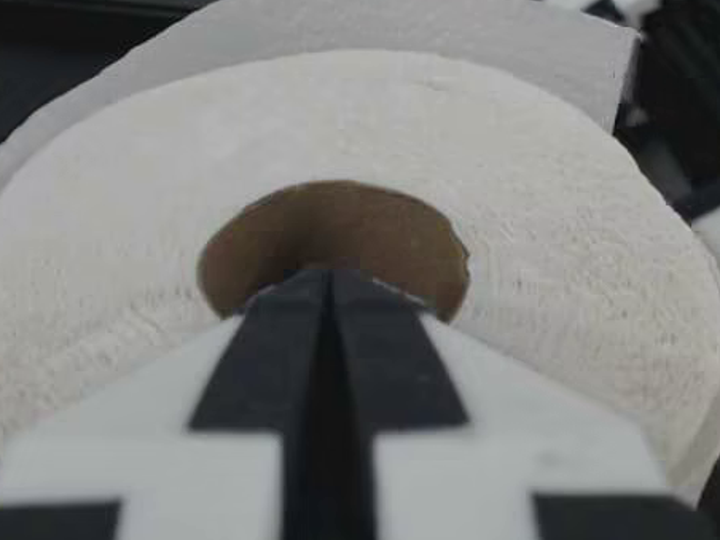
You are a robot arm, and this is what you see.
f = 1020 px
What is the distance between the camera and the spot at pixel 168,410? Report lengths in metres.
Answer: The depth is 0.077 metres.
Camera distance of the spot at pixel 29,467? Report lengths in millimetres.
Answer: Depth: 68 millimetres.
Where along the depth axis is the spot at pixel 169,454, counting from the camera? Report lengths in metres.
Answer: Looks like 0.069 metres.
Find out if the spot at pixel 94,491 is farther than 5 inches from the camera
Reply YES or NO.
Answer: NO
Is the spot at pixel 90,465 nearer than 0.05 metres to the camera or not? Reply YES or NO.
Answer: NO
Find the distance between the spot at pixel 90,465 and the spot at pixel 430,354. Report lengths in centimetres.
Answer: Straight line: 3.2 centimetres.
